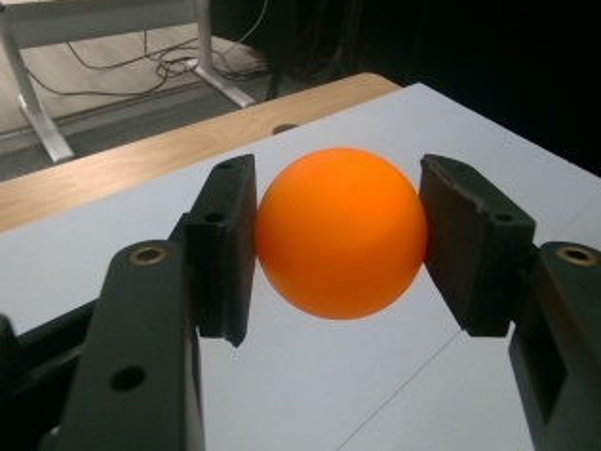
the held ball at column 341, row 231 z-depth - 3.6 in
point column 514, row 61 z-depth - 46.6 in
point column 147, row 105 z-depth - 72.8 in
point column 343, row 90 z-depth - 26.1 in
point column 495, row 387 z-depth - 11.5 in
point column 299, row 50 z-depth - 75.0 in
